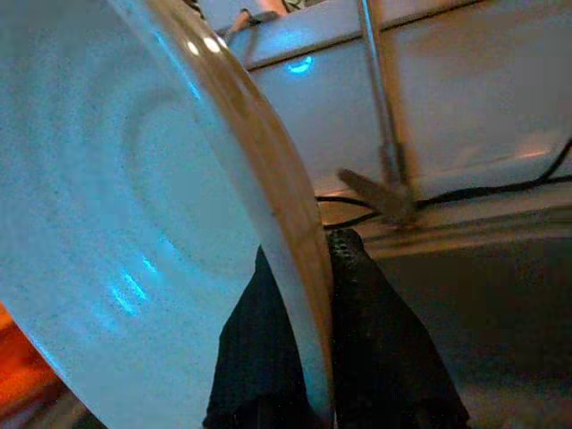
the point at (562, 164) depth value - 15 inches
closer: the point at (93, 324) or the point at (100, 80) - the point at (100, 80)
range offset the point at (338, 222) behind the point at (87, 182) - 11 inches
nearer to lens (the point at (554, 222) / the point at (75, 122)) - the point at (75, 122)
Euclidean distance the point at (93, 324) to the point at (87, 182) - 3 inches
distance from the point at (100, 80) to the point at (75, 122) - 1 inch
